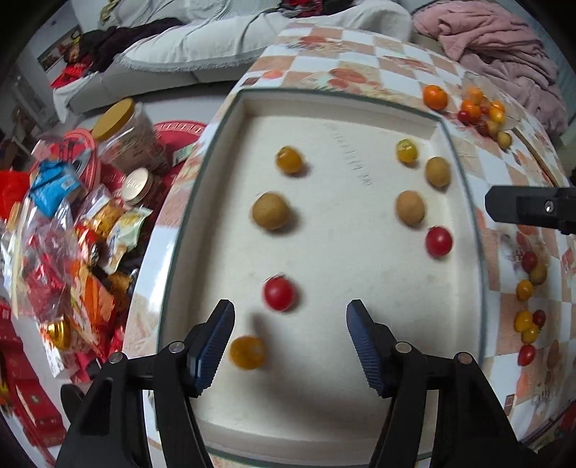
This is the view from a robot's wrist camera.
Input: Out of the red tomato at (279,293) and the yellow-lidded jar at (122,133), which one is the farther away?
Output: The yellow-lidded jar
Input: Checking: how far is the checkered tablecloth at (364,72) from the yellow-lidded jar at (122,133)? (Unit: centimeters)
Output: 41.8cm
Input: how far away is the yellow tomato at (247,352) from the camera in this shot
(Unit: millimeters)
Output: 115mm
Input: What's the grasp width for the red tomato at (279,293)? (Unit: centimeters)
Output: 2.0cm
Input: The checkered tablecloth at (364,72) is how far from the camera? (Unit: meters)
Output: 0.238m
